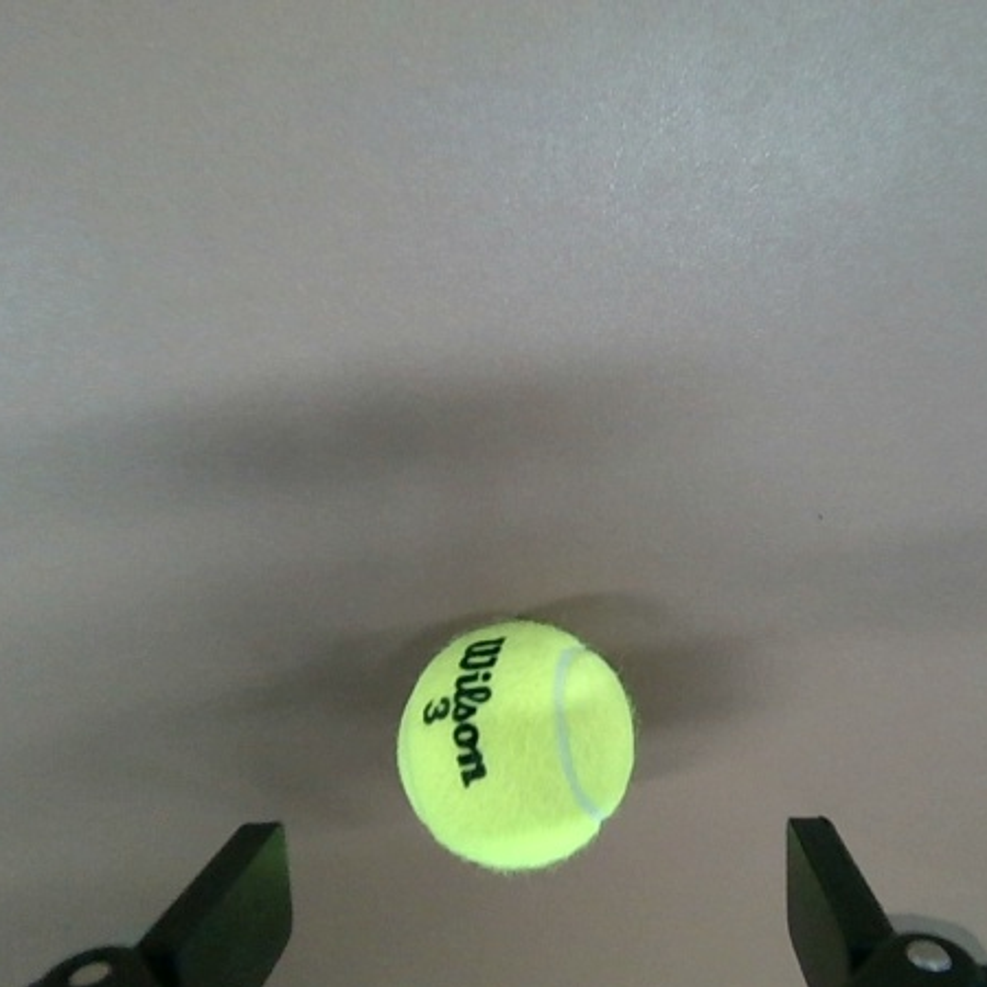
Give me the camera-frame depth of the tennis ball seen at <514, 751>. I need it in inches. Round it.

9 in

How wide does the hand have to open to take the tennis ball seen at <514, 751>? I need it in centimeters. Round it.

6 cm

